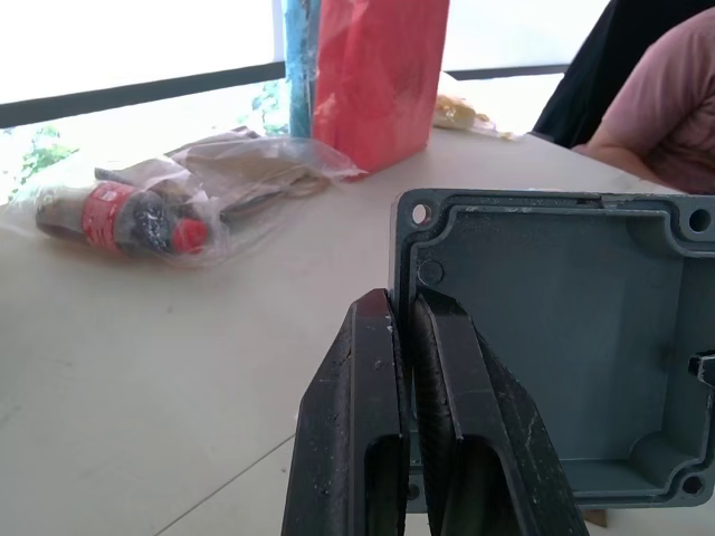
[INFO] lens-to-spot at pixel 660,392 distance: 110 millimeters
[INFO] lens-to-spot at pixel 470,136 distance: 674 millimeters
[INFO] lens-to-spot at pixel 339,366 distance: 70 millimeters
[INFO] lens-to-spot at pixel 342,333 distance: 80 millimeters
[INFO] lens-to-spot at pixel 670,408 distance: 108 millimeters
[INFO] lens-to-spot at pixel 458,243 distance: 101 millimeters
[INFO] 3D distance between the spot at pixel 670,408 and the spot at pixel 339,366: 92 millimeters
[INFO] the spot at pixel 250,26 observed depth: 685 millimeters
